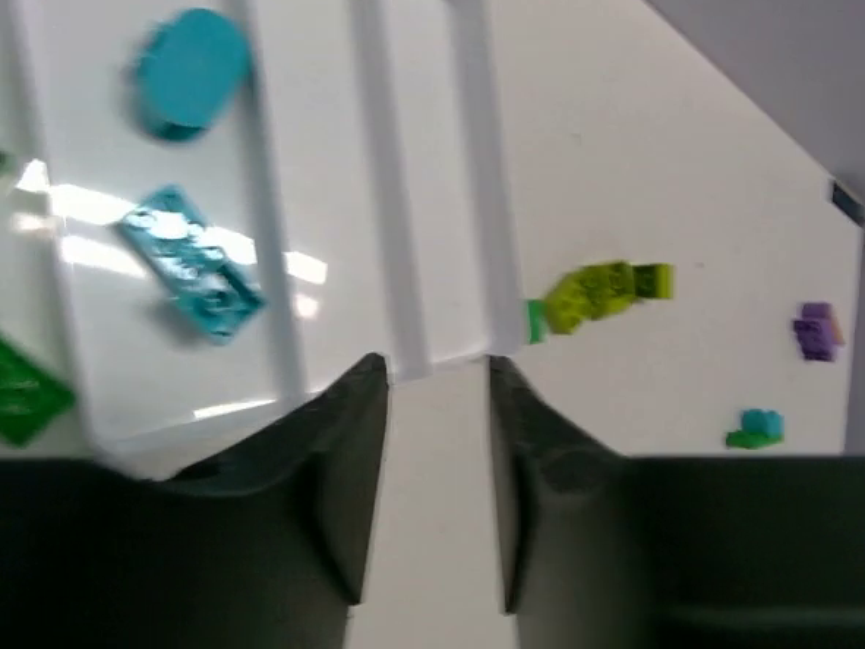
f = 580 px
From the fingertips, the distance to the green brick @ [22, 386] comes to 21 centimetres.
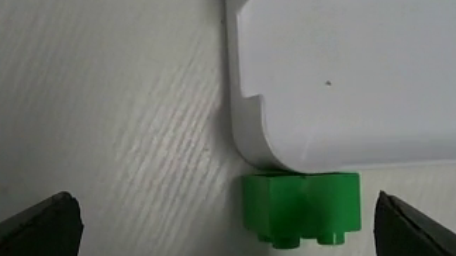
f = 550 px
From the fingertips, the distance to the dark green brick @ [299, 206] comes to 3 centimetres.
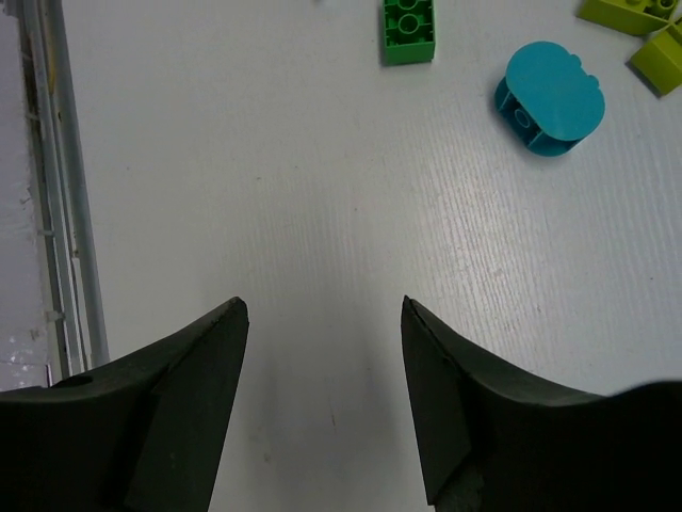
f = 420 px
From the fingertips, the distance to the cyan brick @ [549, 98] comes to 19 centimetres.
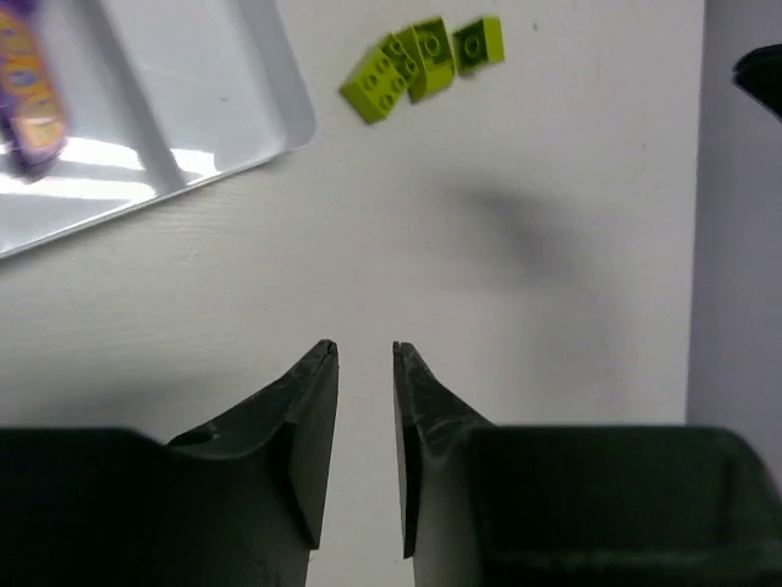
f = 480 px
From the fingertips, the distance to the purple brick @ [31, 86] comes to 17 centimetres.
